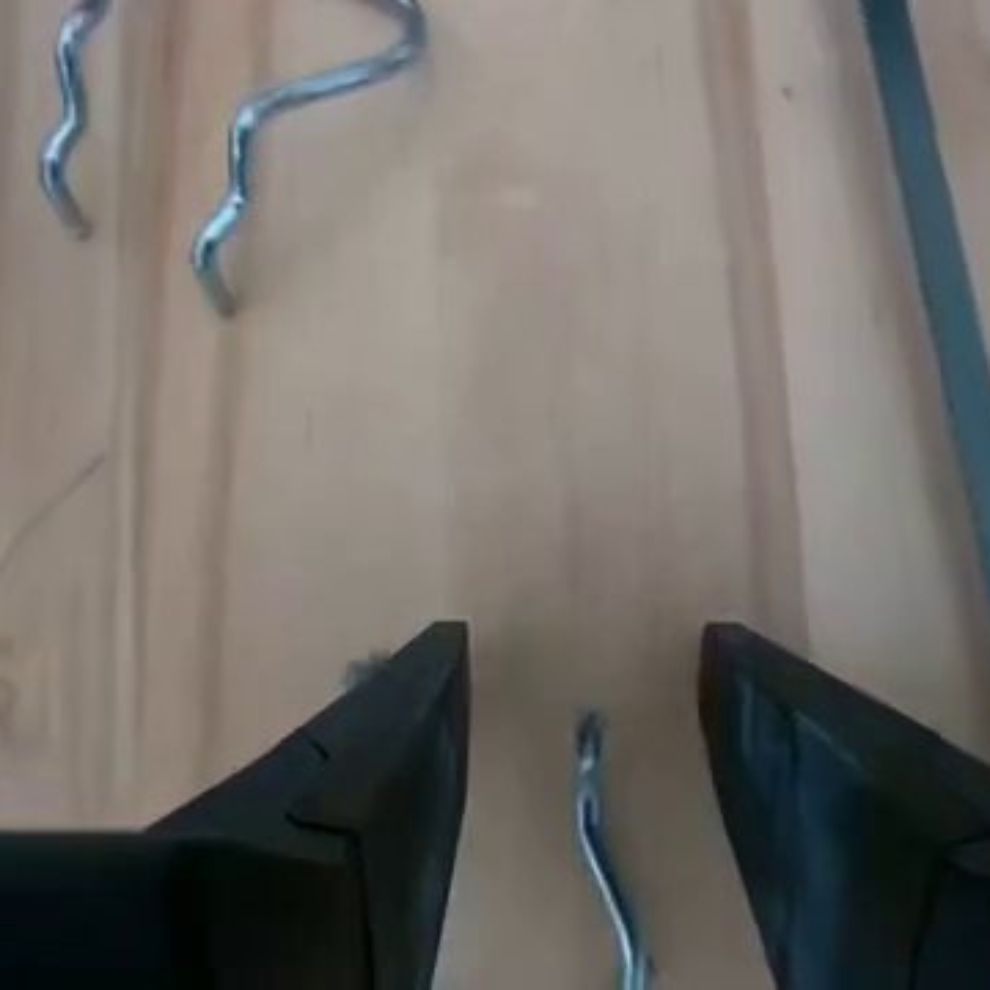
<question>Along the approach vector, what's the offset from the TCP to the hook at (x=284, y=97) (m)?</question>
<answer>0.039 m.</answer>
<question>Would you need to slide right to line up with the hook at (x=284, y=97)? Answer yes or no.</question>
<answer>No.</answer>
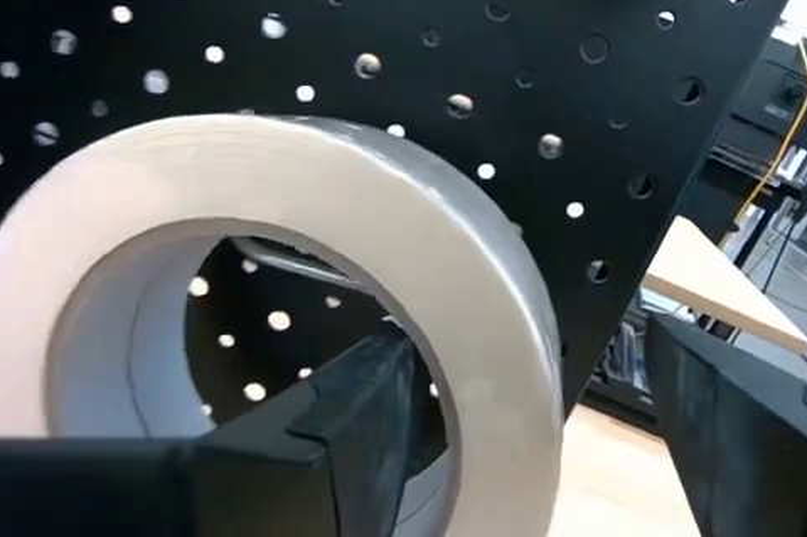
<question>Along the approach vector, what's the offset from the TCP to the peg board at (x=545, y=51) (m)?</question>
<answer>0.043 m.</answer>
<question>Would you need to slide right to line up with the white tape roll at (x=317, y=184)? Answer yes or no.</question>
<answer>No.</answer>
